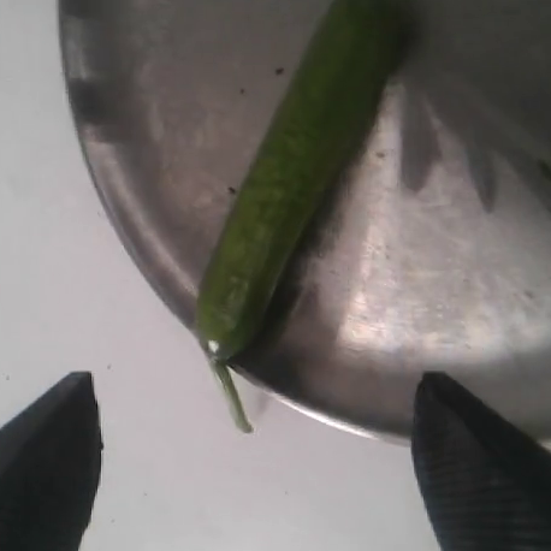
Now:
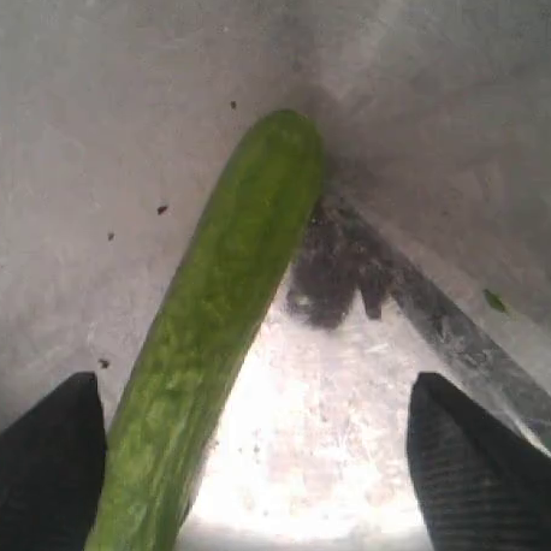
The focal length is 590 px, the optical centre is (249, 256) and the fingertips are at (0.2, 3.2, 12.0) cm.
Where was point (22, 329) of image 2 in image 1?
[178, 157]
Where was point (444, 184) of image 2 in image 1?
[511, 53]
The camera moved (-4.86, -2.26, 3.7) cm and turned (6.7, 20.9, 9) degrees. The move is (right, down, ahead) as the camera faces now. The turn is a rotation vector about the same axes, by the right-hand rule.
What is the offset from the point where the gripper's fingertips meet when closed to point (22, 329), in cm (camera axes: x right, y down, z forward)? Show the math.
Match in image 1: (178, 157)
Lens distortion: small
Corrected for the turn = (178, 157) rotated by (-6.7, -20.9, -9) degrees = (-70, 251)
Disparity in x = -70 - 22 = -92 px
Pixels from centre = -70 - 249 = -319 px
Depth = (focal length * move right - pixels from centre * move ahead) / disparity = (590 * (-4.86) - (-319) * 3.7) / (-92) = (-2867.4 - (-1180.3)) / (-92) = -1687.1 / (-92) = 18.3 cm
Right of the camera = (x - centre x) * depth / focal length = (22 - 249) * 18.3 / 590 = -7.0 cm
Down from the camera = (y - centre y) * depth / focal length = (329 - 256) * 18.3 / 590 = 2.3 cm
Offset = (right, down, depth) - fingertips = (-7.0, 2.3, 18.3) - (0.2, 3.2, 12.0) = (-7.2, -0.9, 6.3) cm
Between the fingers? no
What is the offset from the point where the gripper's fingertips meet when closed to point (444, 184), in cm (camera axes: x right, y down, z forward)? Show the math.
Match in image 1: (511, 53)
Lens distortion: small
Corrected for the turn = (511, 53) rotated by (-6.7, -20.9, -9) degrees = (251, 122)
Disparity in x = 251 - 444 = -193 px
Pixels from centre = 251 - 249 = 2 px
Depth = (focal length * move right - pixels from centre * move ahead) / disparity = (590 * (-4.86) - 2 * 3.7) / (-193) = (-2867.4 - 7.4) / (-193) = -2874.8 / (-193) = 14.9 cm
Right of the camera = (x - centre x) * depth / focal length = (444 - 249) * 14.9 / 590 = 4.9 cm
Down from the camera = (y - centre y) * depth / focal length = (184 - 256) * 14.9 / 590 = -1.8 cm
Offset = (right, down, depth) - fingertips = (4.9, -1.8, 14.9) - (0.2, 3.2, 12.0) = (4.7, -5.0, 2.9) cm
Between the fingers? no
